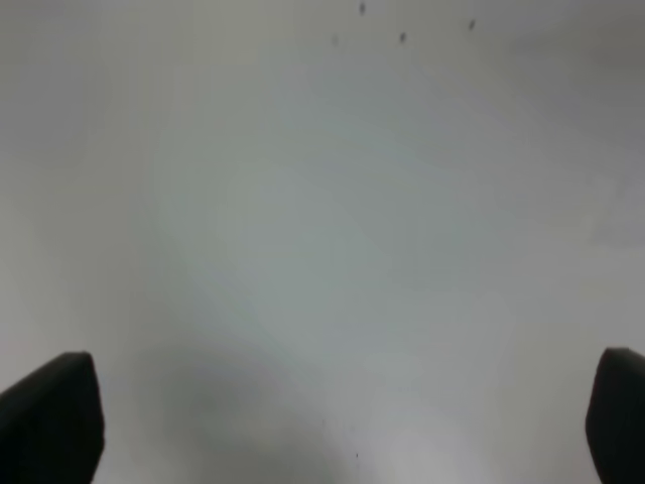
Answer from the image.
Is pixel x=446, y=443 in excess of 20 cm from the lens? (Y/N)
Y.
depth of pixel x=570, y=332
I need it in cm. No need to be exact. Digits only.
30
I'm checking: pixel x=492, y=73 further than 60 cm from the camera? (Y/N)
N.
